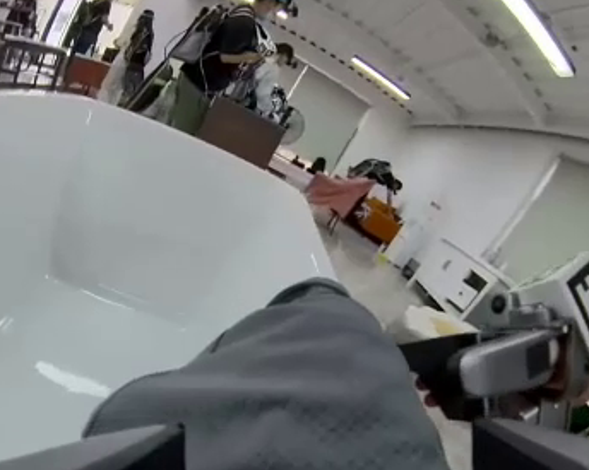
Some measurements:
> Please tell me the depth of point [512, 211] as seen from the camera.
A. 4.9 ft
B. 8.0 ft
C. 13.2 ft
B.
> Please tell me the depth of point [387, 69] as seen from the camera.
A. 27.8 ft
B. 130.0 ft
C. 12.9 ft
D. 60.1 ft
C.
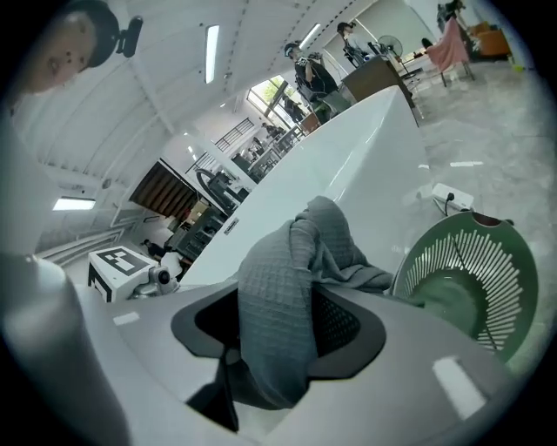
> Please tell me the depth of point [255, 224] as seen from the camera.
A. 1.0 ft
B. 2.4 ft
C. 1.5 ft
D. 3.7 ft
B.
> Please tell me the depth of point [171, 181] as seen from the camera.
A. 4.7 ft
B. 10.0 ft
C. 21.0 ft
B.
